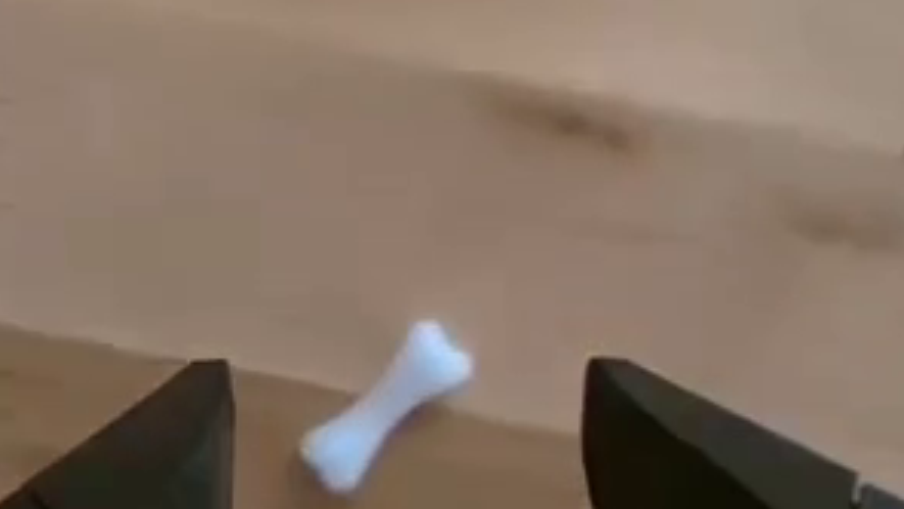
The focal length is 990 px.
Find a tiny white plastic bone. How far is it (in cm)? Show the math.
Position in the image: (384, 409)
Endpoints: (315, 476), (452, 340)
Span in the image = √((452 - 315)² + (476 - 340)²) = 193 px
Physical span ≈ 2.6 cm
Depth = focal length · physical span / span in the image = 990 · 2.6 / 193 = 13.3 cm
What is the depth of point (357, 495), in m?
0.14
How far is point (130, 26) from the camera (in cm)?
12.6
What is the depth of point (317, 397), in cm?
13.3
